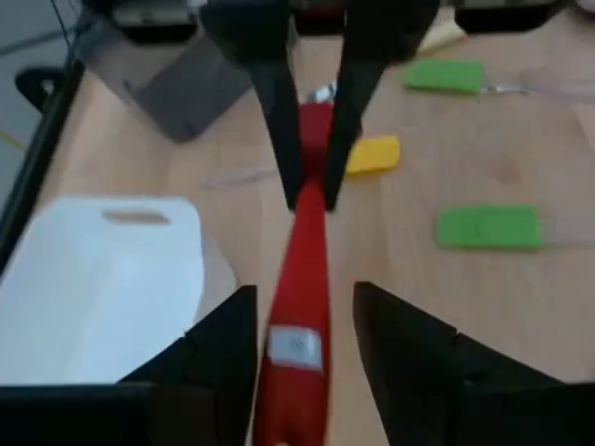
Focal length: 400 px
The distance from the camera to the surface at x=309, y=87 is 0.390 m.
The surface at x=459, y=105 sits 0.331 m from the camera.
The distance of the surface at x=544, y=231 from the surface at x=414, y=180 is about 0.089 m.
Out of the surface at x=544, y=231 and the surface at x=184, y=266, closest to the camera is the surface at x=544, y=231.
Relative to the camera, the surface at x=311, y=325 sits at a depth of 0.091 m.
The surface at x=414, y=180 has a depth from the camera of 0.307 m.
